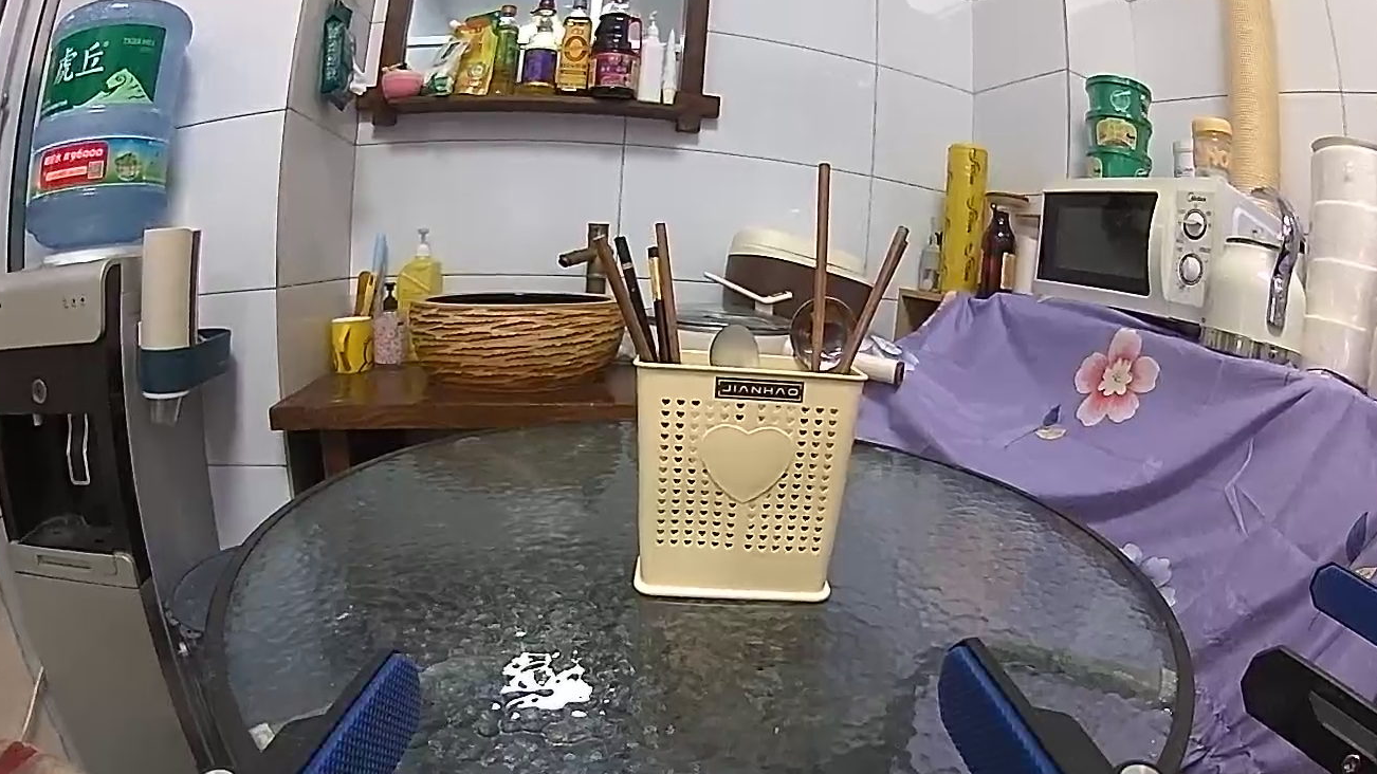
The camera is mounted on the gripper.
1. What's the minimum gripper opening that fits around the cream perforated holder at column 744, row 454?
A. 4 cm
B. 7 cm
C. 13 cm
C.
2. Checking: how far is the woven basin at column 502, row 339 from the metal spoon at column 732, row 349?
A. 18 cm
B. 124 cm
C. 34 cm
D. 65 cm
D.
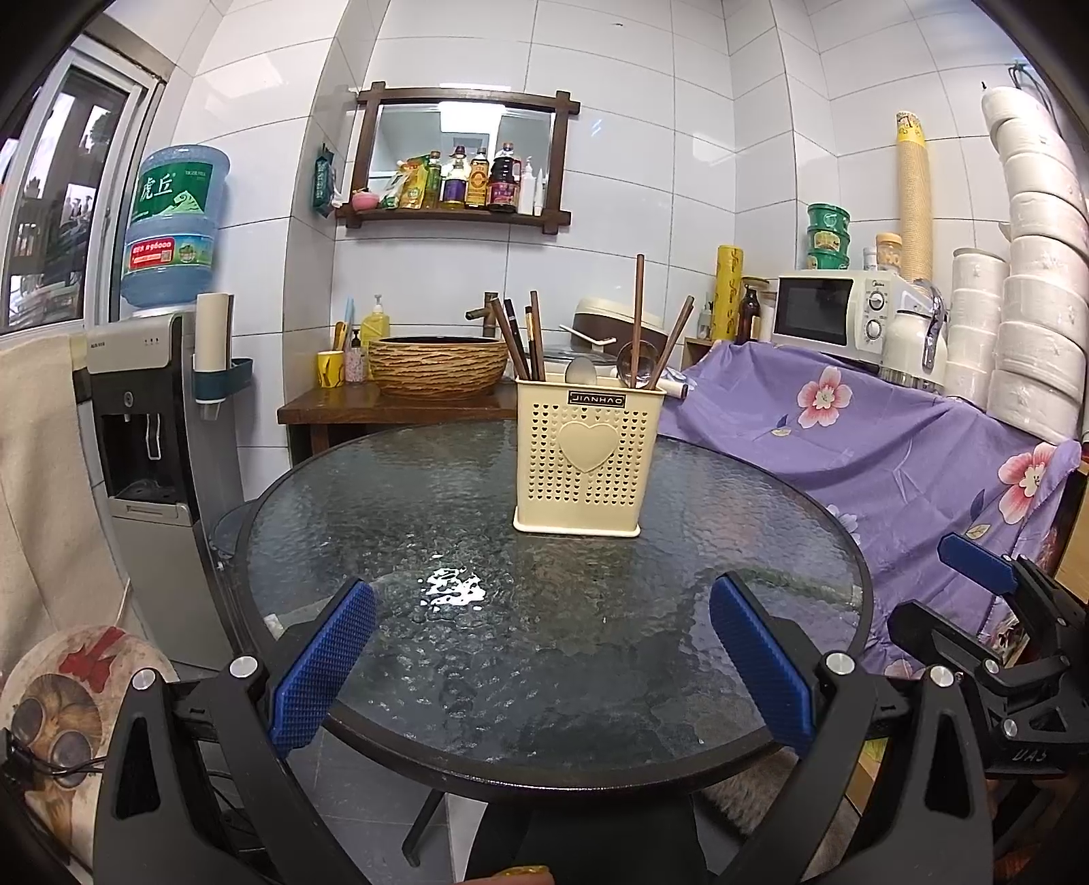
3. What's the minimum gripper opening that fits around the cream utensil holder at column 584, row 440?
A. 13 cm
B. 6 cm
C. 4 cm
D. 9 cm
A.
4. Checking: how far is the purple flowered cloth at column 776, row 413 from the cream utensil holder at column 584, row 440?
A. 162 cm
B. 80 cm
B.
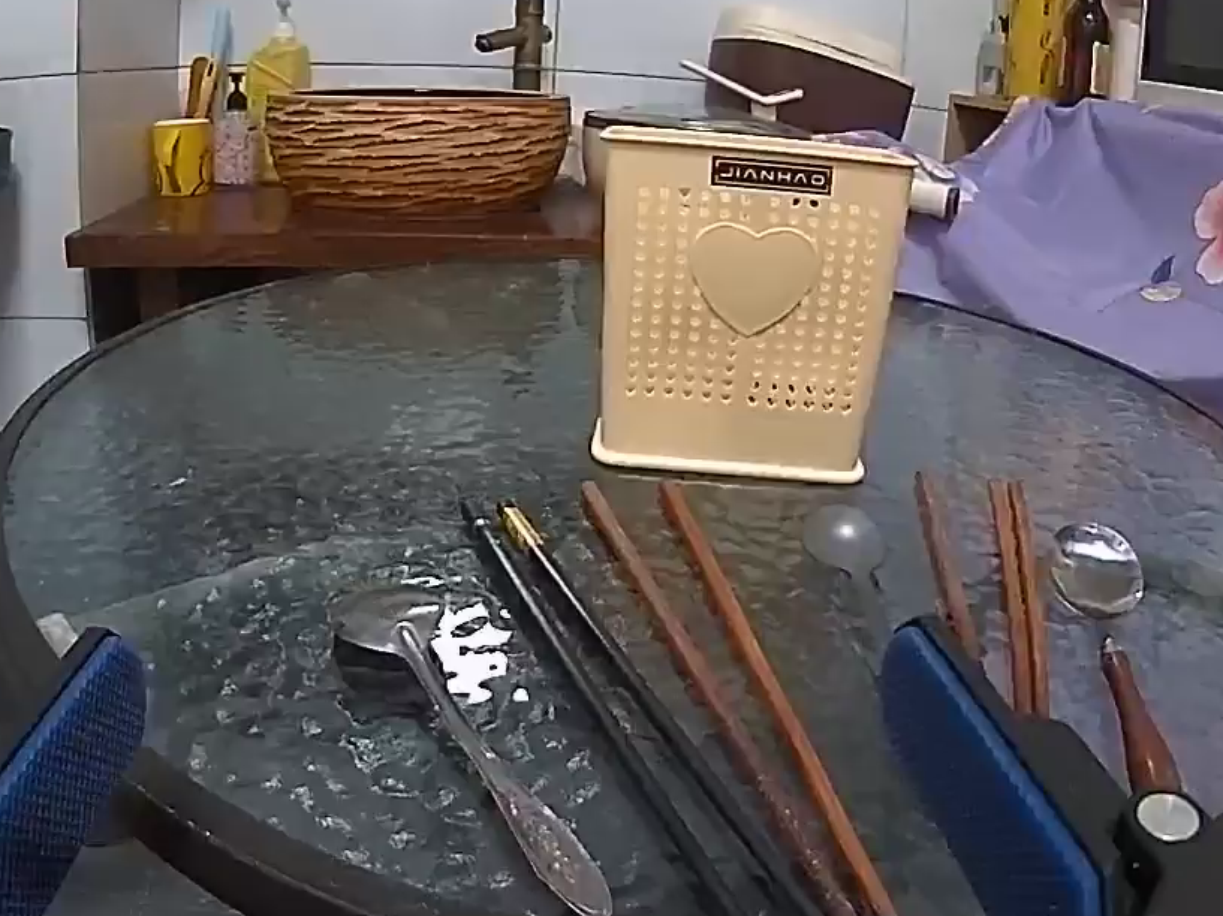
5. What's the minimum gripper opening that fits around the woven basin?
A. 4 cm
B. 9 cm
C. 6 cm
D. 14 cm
D.
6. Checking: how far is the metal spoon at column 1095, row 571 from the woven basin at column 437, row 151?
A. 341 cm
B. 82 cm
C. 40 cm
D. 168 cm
B.
